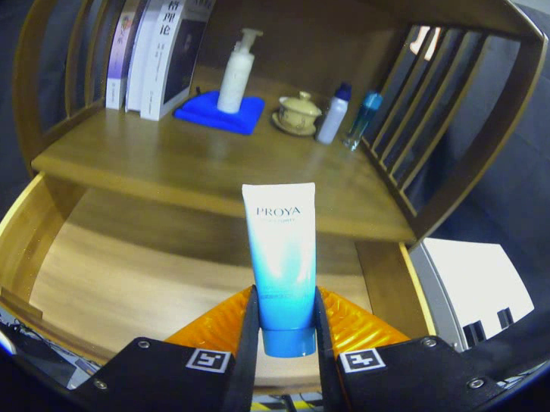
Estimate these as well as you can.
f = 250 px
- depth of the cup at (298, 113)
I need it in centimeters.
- 41.0cm
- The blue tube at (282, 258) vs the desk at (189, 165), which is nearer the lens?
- the blue tube
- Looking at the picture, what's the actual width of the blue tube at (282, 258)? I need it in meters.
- 0.034m
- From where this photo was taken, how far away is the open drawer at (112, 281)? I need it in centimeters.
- 23.7cm
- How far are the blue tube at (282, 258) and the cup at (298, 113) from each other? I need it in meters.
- 0.341m
